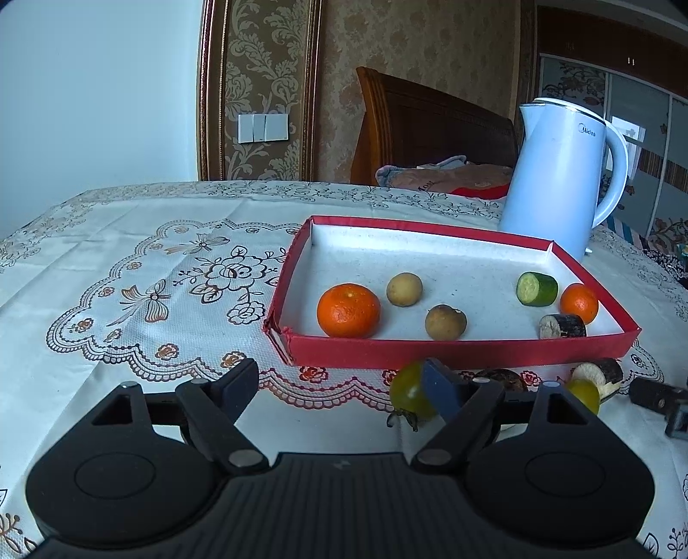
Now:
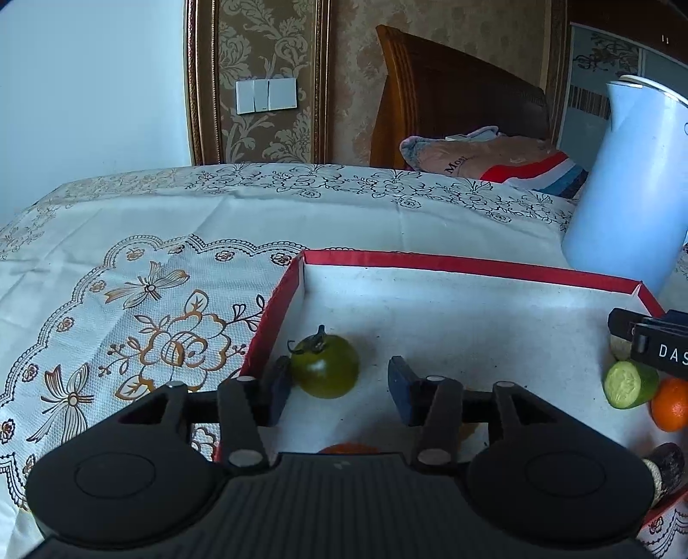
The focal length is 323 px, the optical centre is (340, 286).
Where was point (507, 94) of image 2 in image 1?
[475, 126]
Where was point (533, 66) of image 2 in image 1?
[502, 98]
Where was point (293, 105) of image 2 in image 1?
[285, 138]
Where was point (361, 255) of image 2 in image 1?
[348, 219]
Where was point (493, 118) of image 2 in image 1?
[461, 148]
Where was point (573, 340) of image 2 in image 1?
[494, 272]
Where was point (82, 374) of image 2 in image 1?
[160, 284]
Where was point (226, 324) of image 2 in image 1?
[262, 259]
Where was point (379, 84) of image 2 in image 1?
[358, 119]
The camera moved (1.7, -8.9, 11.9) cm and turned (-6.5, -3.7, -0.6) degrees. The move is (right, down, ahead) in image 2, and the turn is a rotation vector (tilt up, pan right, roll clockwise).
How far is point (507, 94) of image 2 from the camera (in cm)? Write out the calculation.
Match in image 1: (475, 126)
Lens distortion: too large to triangulate
Depth ≈ 133.6 cm
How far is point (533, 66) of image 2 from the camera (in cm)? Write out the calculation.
Match in image 1: (502, 98)
Lens distortion: too large to triangulate
Depth ≈ 158.8 cm
